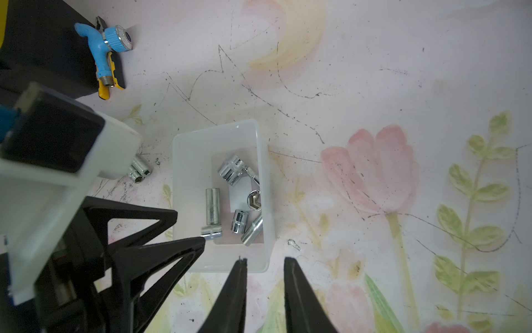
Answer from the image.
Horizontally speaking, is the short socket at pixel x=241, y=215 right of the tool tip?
no
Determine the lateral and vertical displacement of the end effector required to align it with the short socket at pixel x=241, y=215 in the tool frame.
3.1 cm to the left, 8.1 cm down
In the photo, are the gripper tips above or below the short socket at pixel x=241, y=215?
below
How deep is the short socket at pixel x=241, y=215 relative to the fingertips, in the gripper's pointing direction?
approximately 12.9 cm
